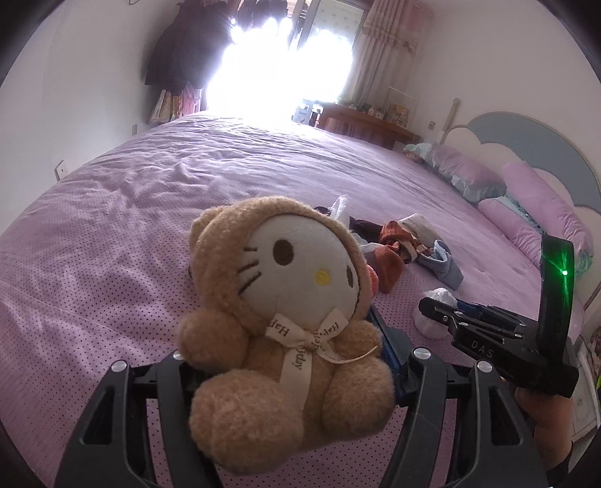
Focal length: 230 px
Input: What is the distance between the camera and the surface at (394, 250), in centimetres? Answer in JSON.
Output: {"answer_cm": 24.4}
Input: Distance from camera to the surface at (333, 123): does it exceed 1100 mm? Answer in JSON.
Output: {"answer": true}
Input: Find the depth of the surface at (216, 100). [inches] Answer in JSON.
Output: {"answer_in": 82.6}
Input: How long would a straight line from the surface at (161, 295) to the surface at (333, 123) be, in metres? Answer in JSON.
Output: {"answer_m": 2.444}
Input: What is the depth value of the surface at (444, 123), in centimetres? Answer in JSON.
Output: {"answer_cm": 159.8}
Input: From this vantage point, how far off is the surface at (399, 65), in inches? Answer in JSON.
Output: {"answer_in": 71.0}
